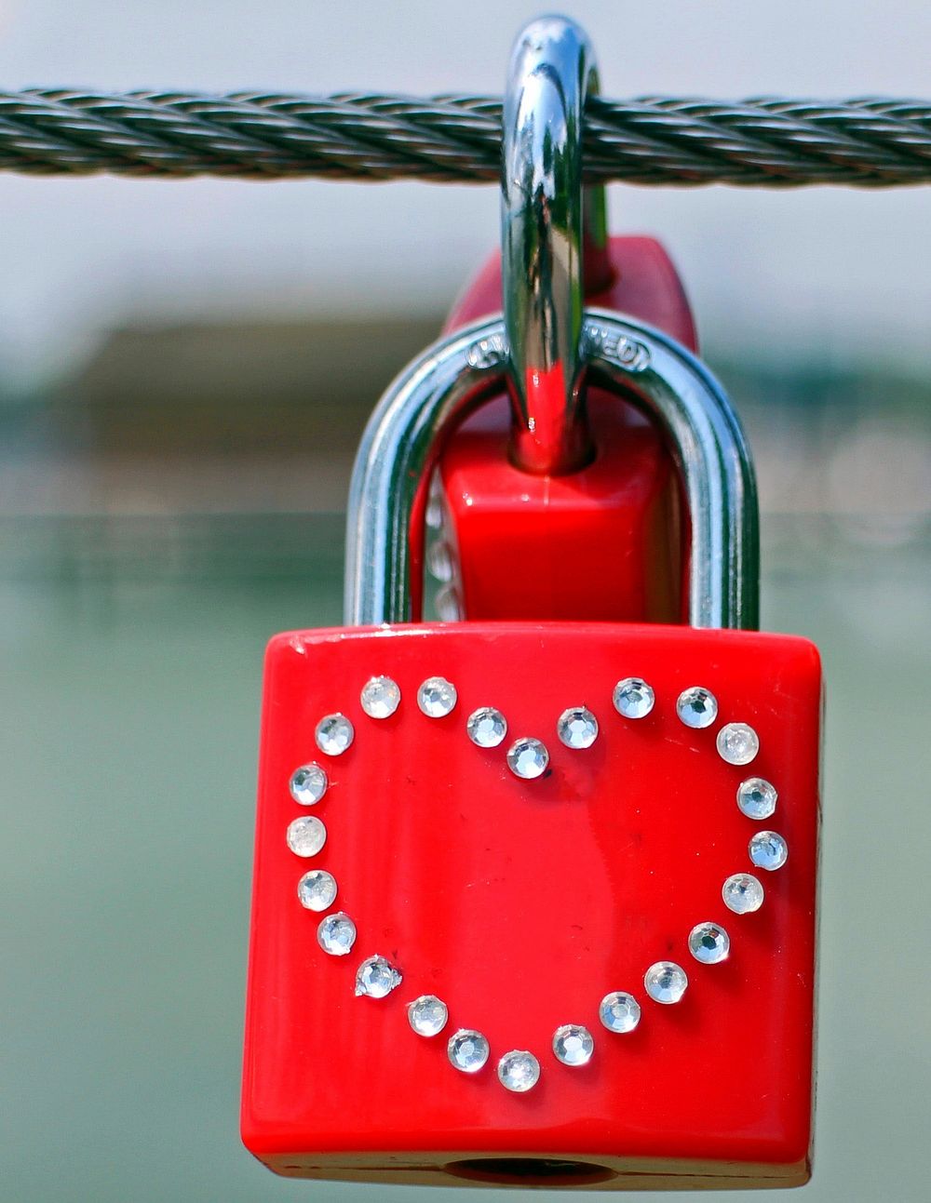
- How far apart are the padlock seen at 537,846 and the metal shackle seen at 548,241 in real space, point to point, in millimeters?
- About 43mm
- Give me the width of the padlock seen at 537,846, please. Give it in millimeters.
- About 39mm
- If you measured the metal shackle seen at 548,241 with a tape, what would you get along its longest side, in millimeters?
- About 33mm
